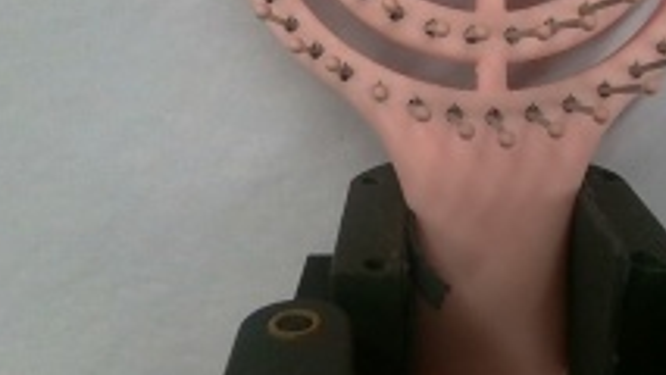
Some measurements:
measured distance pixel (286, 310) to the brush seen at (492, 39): 40 mm.
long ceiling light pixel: Not in view.
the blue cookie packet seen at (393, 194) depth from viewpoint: Not in frame.
